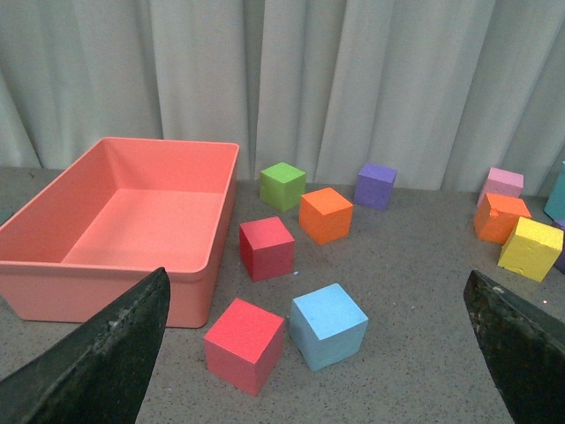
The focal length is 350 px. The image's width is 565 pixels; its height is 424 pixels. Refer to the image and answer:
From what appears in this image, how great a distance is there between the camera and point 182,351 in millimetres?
389

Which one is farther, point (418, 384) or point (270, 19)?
point (270, 19)

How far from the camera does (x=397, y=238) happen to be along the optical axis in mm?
587

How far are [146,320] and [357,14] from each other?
594 mm

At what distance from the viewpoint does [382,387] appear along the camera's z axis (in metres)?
0.37

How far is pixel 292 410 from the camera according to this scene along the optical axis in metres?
0.34

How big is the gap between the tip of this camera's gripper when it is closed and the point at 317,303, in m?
0.29

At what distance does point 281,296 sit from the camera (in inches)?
18.41

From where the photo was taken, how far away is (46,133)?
0.70 metres

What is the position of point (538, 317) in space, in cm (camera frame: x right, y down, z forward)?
(5.7, 2.2, 7.7)

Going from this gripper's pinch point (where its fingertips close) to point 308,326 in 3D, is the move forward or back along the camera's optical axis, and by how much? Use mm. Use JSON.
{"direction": "forward", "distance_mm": 259}

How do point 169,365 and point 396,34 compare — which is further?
point 396,34

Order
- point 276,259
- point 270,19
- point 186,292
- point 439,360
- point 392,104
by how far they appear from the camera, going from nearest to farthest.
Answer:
point 186,292 → point 439,360 → point 276,259 → point 270,19 → point 392,104

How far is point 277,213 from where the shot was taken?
63.4 centimetres

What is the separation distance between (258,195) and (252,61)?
0.24 m

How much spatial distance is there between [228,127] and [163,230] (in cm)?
23.5

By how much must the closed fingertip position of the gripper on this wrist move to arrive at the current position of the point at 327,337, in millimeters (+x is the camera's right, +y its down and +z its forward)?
(34, 101, 246)

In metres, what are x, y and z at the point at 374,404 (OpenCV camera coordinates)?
(0.094, 0.189, 0.353)

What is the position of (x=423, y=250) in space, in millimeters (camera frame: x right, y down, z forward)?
(228, 54, 566)

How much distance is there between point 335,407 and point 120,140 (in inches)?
21.07

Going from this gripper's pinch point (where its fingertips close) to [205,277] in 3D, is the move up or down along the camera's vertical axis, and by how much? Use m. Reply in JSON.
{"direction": "down", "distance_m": 0.045}

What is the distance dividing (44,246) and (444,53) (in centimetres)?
67.1

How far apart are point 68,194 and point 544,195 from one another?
2.941ft

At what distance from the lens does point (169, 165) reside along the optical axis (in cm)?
63.9

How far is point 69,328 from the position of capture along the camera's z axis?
40.6cm

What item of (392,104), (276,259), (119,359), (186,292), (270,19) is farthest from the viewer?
(392,104)

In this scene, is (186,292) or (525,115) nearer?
(186,292)
